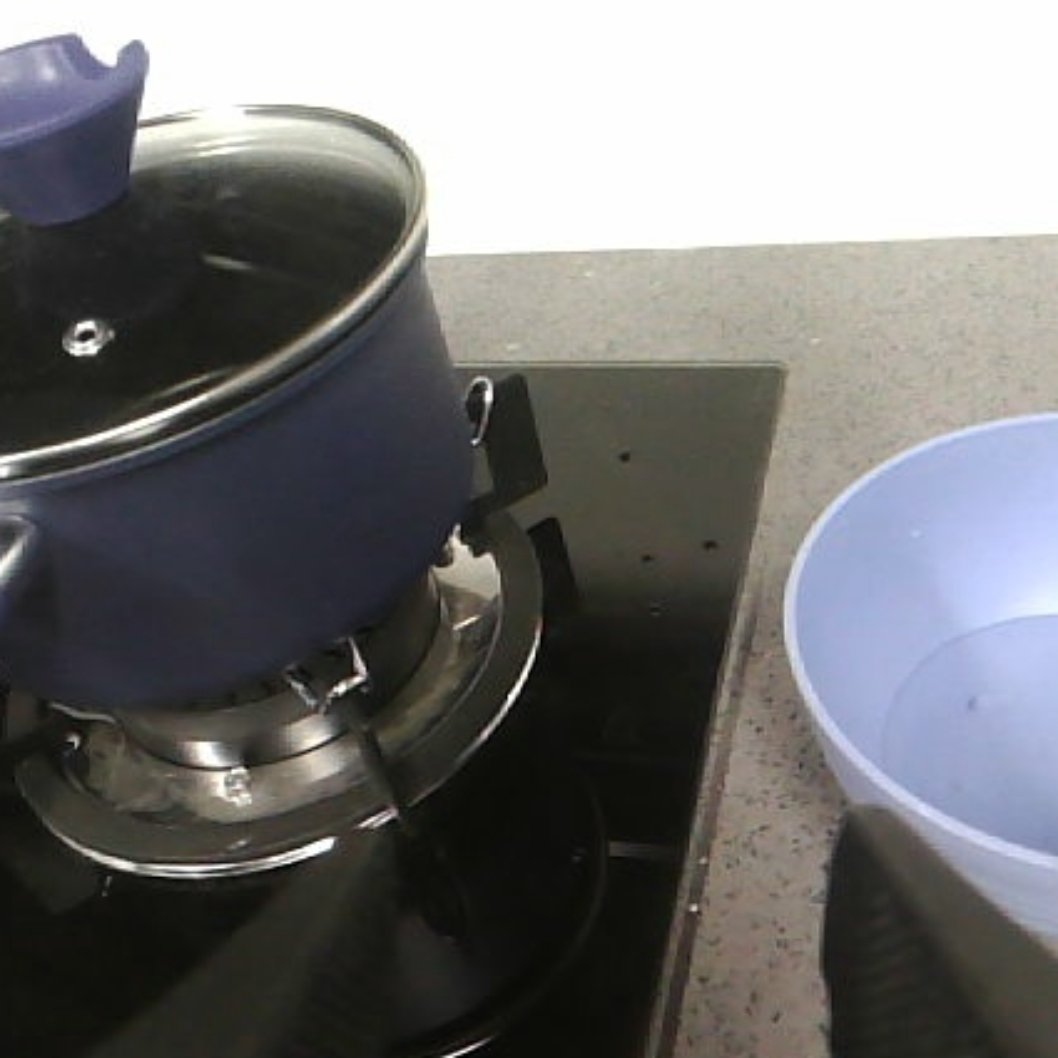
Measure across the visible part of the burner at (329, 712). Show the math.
True size ≈ 15.8 cm
Opposite edges: (45, 821), (538, 632)
Apparent size = √((538 − 45)² + (821 − 632)²) = 528 px
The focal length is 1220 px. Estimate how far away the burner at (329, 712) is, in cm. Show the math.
Depth = focal length × true size ÷ apparent size = 1220 × 15.8 ÷ 528 = 36.5 cm
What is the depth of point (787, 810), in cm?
34.2
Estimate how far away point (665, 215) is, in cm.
58.8
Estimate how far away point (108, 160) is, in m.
0.293
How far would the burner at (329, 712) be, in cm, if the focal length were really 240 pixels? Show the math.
Depth = focal length × true size ÷ apparent size = 240 × 15.8 ÷ 528 = 7.2 cm
